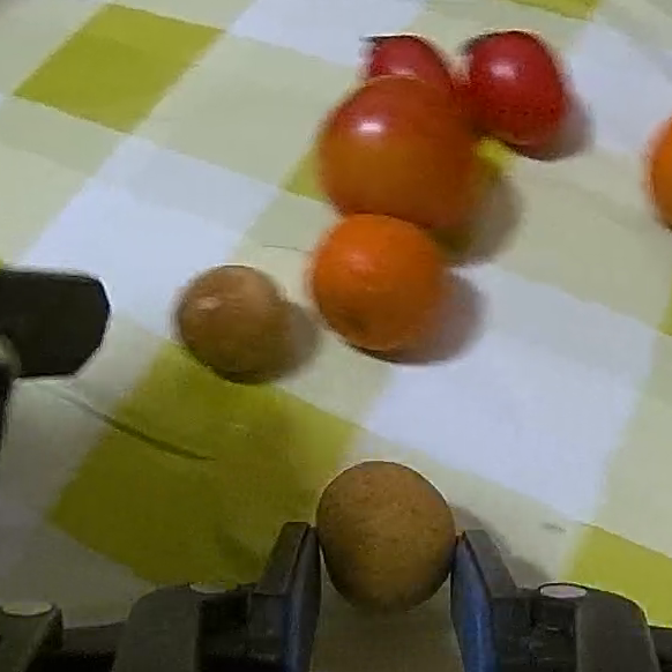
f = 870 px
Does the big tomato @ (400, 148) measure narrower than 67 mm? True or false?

true

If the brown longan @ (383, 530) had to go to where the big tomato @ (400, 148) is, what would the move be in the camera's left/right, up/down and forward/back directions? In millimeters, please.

right: 4, up: 78, forward: 66

